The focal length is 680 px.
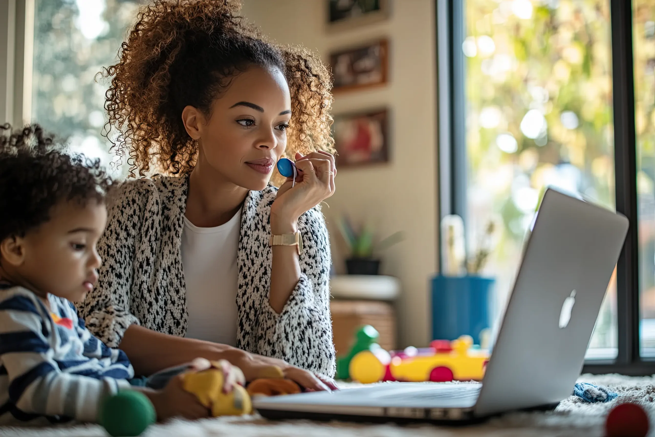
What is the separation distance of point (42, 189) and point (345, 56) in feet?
10.6

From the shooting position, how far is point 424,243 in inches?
144

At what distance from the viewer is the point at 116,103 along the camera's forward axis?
5.61ft

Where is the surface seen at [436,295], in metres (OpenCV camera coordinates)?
(0.53, 0.38, 3.34)

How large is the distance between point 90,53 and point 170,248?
2329mm

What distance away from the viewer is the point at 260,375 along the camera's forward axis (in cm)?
104

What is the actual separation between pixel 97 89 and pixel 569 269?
301 centimetres

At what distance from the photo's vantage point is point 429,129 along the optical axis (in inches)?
145

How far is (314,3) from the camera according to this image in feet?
13.5

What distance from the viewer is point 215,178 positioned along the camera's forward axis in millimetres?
1535

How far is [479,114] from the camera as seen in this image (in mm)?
3701

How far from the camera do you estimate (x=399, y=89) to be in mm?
3801

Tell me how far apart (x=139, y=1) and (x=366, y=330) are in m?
2.15

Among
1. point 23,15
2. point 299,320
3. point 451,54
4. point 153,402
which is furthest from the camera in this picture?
point 451,54

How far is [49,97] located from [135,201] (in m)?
2.04

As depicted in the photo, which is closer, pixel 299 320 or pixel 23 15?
pixel 299 320

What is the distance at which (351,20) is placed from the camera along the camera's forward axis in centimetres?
391

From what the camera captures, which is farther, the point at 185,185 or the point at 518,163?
the point at 518,163

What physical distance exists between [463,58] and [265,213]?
255cm

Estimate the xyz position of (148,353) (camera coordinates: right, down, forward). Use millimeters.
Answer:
(-319, 241, 1217)

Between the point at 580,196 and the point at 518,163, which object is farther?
the point at 518,163

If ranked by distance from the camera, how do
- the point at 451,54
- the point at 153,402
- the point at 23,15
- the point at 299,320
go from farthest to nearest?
the point at 451,54
the point at 23,15
the point at 299,320
the point at 153,402

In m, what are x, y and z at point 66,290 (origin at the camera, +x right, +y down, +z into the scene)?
(-0.34, 0.09, 0.88)
